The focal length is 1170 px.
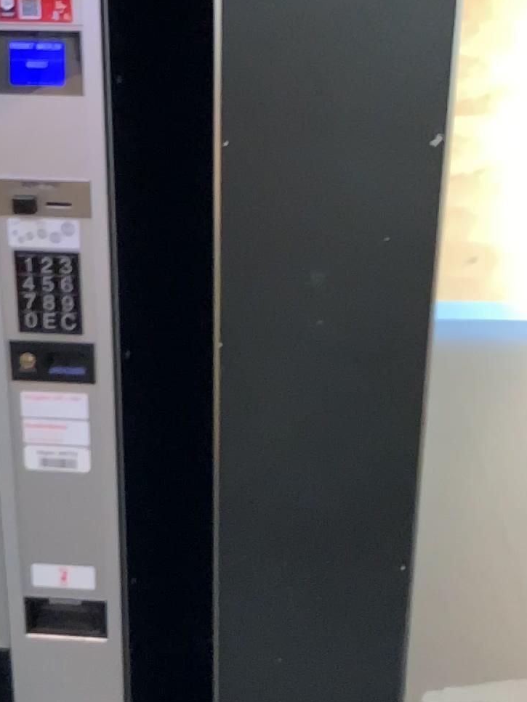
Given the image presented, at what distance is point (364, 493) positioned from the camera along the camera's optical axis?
1396 mm

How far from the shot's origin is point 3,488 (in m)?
1.69

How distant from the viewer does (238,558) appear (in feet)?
4.65

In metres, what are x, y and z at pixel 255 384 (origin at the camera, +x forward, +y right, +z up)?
(1.34, -0.01, -0.04)

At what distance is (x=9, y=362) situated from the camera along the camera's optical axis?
5.35ft

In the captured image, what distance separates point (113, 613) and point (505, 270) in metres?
3.43

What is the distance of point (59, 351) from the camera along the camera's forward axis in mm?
1625

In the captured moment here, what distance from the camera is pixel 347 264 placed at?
129 cm

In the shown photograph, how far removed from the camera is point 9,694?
181 cm

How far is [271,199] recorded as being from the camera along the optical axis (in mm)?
1275

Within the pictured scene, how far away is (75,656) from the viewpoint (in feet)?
5.92

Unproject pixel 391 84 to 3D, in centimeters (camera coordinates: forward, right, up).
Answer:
(123, 13, 27)

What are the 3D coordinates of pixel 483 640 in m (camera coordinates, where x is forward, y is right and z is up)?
(2.74, 0.52, -0.68)
